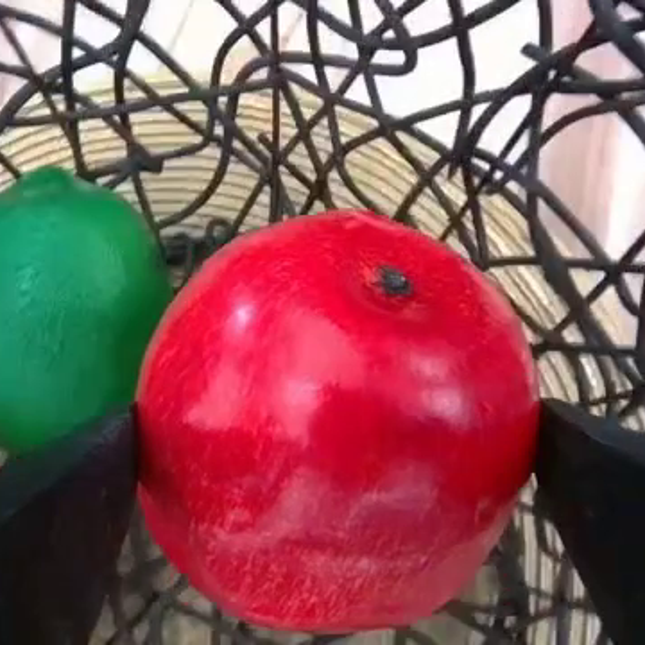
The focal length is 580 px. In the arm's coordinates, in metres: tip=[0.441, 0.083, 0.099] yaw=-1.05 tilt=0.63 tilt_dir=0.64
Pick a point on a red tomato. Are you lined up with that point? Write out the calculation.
Red tomato: at (339, 382)
Spot straight below the gripper: (333, 429)
Offset right in the image ≈ 0.001 m
Offset up in the image ≈ 0.004 m
Image right, in the arm's axes = (cos(yaw), sin(yaw)) = (cos(-1.05), sin(-1.05)) = (0.498, -0.867)
Image up, in the arm's axes = (-sin(yaw), cos(yaw)) = (0.867, 0.498)
Move = offset right × image right + offset up × image up = 0.001 × (0.498, -0.867) + 0.004 × (0.867, 0.498) = (0.004, 0.001) m
Goal = tip + move = (0.441, 0.083) + (0.004, 0.001) = (0.445, 0.084) m
Length of the move = √(0.004² + 0.001²) = 0.004 m
Lined up (within 0.02 m)? 0.004 < 0.02, so yes
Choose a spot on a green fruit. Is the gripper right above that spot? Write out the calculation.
Green fruit: at (52, 276)
Spot straight below the gripper: (333, 429)
Offset right in the image ≈ -0.073 m
Offset up in the image ≈ 0.043 m
Image right, in the arm's axes = (cos(yaw), sin(yaw)) = (cos(-1.05), sin(-1.05)) = (0.498, -0.867)
Image up, in the arm's axes = (-sin(yaw), cos(yaw)) = (0.867, 0.498)
Move = offset right × image right + offset up × image up = -0.073 × (0.498, -0.867) + 0.043 × (0.867, 0.498) = (0.001, 0.085) m
Goal = tip + move = (0.441, 0.083) + (0.001, 0.085) = (0.442, 0.168) m
Length of the move = √(0.001² + 0.085²) = 0.085 m
Lined up (within 0.02 m)? 0.085 ≥ 0.02, so no
